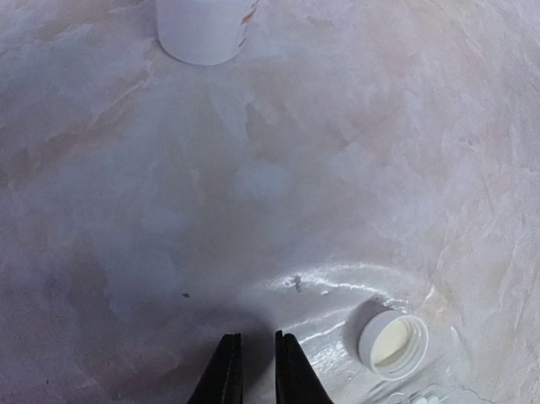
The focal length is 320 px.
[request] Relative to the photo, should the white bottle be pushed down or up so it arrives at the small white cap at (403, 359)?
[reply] Down.
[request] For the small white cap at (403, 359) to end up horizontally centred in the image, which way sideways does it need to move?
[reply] Left.
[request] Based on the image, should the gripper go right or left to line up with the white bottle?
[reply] Left.
